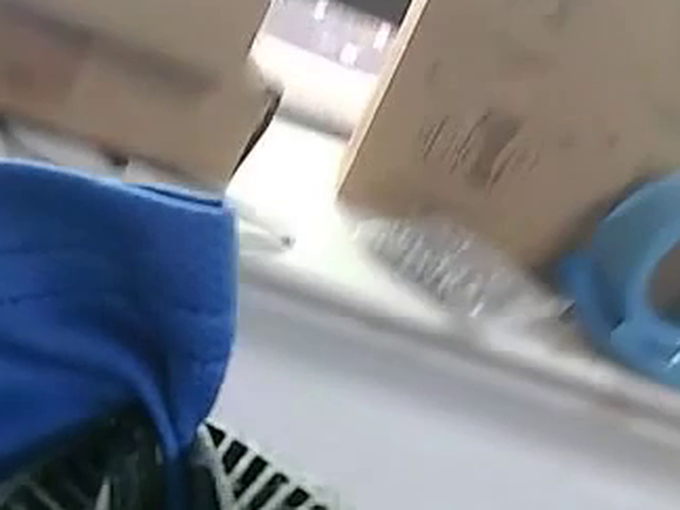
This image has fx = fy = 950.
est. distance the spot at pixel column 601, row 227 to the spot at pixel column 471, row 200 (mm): 61
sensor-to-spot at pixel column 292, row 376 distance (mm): 467
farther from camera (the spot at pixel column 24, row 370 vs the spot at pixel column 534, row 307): spot at pixel column 534, row 307
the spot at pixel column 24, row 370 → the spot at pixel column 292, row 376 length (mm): 341
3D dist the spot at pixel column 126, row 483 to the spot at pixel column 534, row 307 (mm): 357
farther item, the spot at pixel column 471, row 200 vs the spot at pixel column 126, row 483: spot at pixel column 471, row 200
